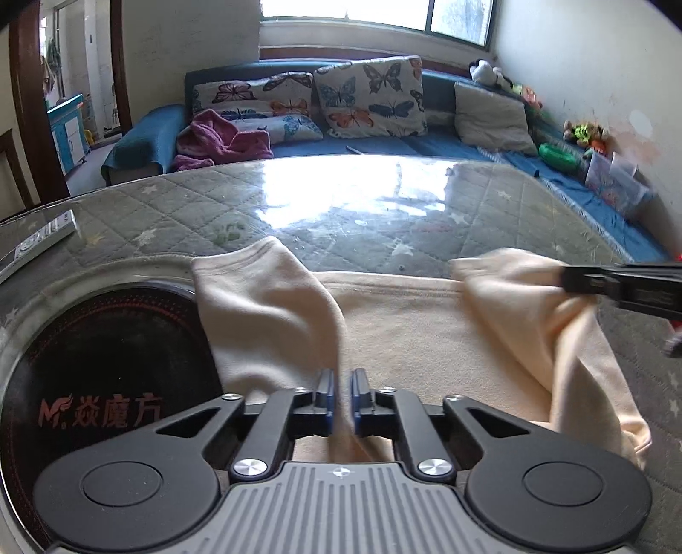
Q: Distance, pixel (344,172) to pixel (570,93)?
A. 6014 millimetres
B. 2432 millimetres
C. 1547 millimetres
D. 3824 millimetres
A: B.
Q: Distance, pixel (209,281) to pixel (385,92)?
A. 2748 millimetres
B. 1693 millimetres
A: B.
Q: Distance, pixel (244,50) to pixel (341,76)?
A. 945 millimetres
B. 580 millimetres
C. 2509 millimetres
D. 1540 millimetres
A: B.
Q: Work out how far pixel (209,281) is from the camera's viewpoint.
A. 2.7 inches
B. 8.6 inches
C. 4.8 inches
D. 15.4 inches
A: B.
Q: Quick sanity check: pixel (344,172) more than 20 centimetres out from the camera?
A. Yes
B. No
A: A.
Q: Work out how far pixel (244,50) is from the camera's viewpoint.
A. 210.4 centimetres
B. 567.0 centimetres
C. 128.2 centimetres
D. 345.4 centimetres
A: C.
